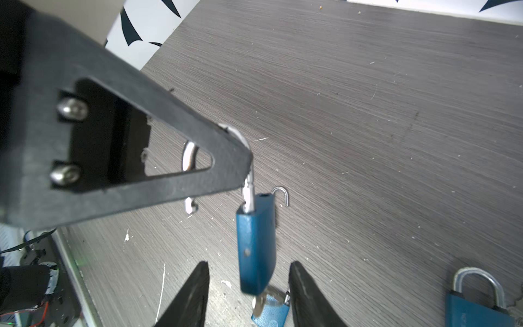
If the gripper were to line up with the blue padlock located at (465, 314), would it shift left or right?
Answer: Right.
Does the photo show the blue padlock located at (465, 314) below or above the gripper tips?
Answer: Below.
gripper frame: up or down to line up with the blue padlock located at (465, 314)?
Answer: Down.
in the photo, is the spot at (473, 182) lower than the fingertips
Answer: No.
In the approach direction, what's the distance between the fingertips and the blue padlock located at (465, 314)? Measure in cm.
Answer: 3.2 centimeters.
